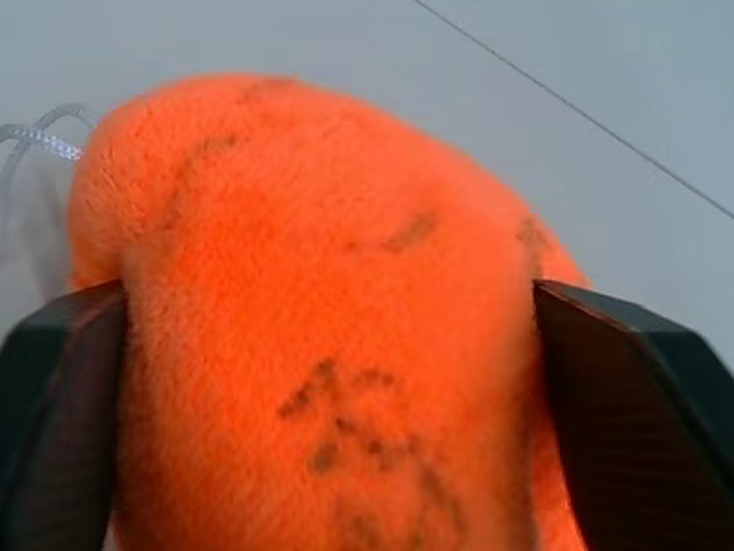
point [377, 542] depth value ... 7.3 cm
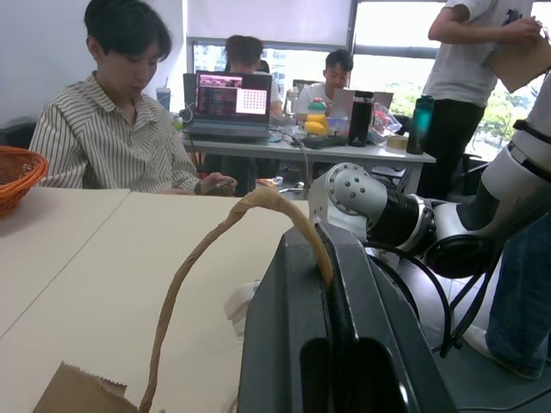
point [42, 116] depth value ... 79.8 cm
